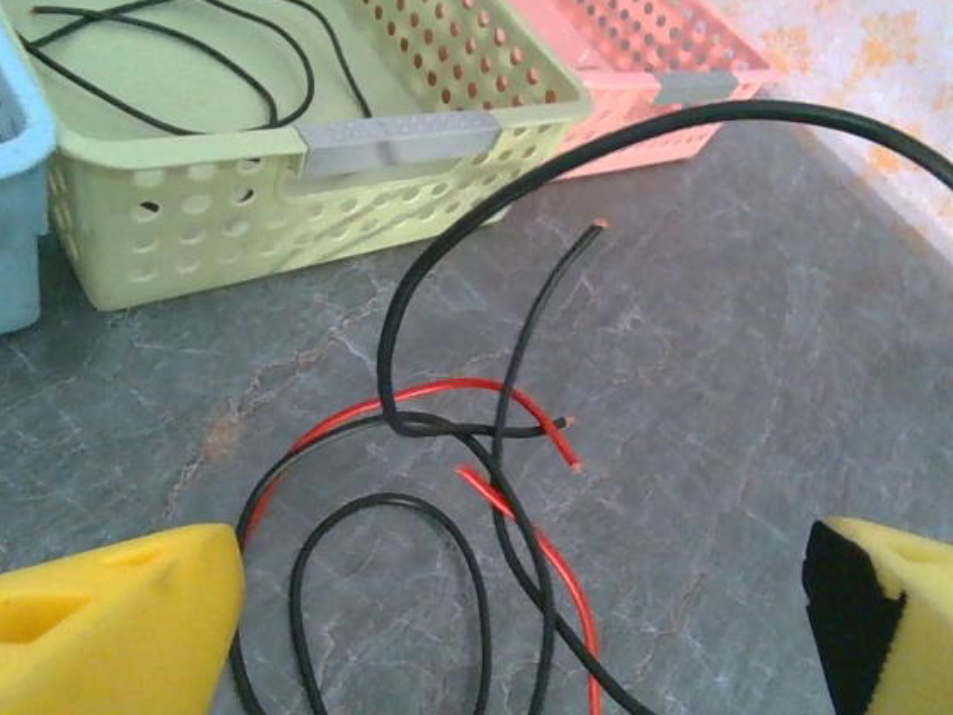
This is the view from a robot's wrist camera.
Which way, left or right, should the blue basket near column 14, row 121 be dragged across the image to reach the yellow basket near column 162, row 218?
right
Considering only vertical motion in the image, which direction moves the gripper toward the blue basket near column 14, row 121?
up
